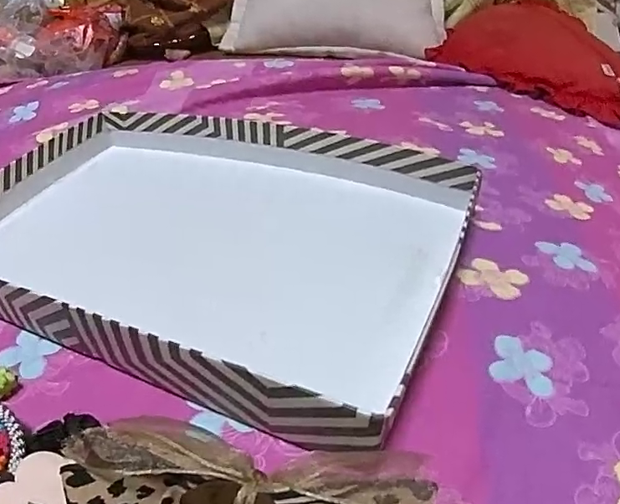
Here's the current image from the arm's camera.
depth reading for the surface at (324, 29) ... 868 mm
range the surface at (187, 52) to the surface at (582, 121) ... 688 mm
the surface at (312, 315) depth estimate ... 255 mm
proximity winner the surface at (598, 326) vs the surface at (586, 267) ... the surface at (598, 326)
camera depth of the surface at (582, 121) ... 577 mm
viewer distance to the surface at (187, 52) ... 918 mm
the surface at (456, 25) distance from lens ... 856 mm
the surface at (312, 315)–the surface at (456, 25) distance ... 805 mm
